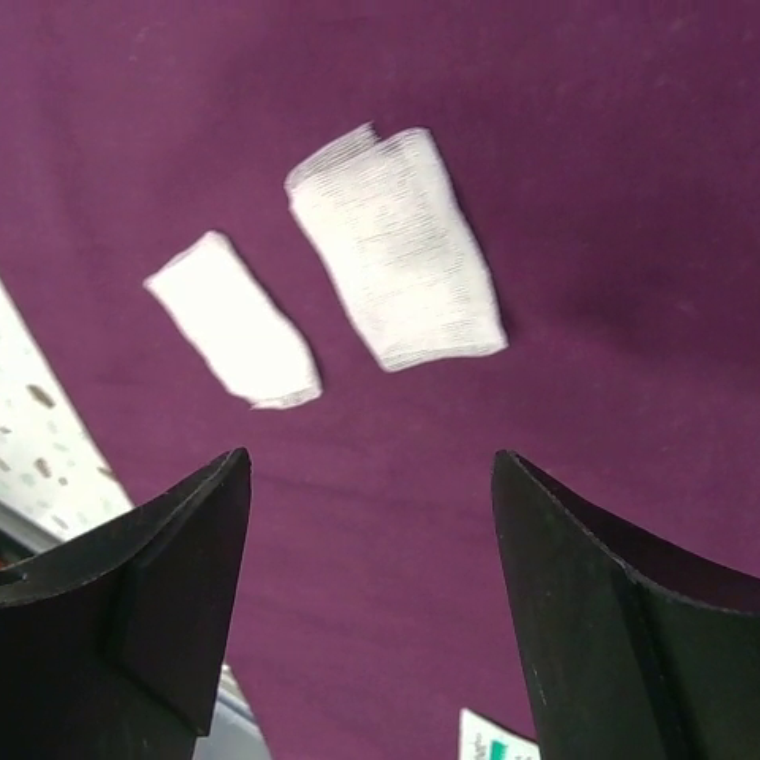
Q1. How far ahead of your fingertips is the cloth at (374,206), counting only the way the gripper faces?
A1. 0.070 m

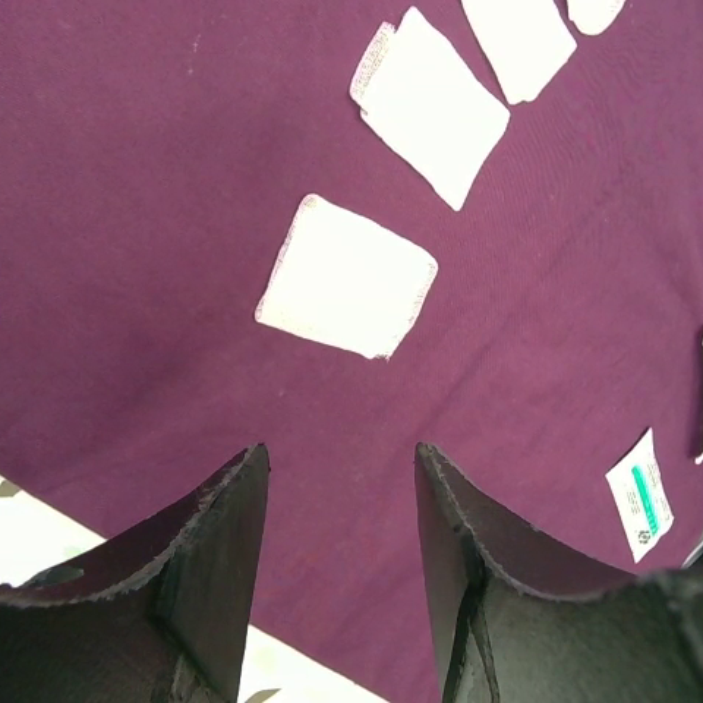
Q2. How far ahead of your fingertips is the cloth at (109,160), counting only the way the gripper faces?
A2. 0.079 m

